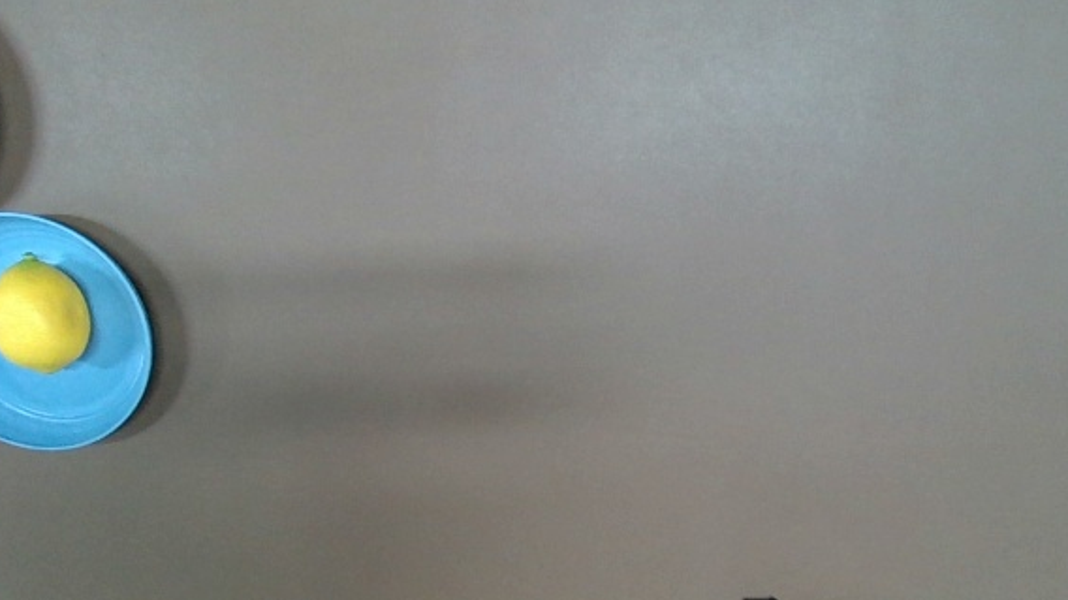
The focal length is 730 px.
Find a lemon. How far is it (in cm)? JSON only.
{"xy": [36, 313], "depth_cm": 54.2}
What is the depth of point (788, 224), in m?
0.569
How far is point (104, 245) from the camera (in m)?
0.589
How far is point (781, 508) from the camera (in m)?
0.628
